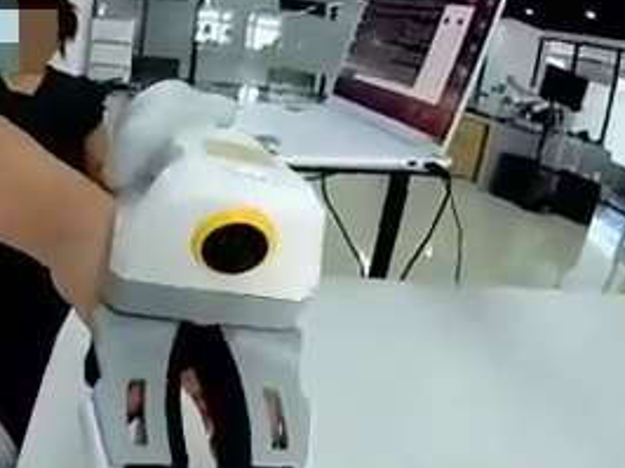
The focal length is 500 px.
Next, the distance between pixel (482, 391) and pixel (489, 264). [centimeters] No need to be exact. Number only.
272
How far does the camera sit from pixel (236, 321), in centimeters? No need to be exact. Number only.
19
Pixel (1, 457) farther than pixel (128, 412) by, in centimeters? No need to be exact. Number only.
10
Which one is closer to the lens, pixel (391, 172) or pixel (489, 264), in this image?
pixel (391, 172)
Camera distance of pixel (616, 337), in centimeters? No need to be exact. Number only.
66
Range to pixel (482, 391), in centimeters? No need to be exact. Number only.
46
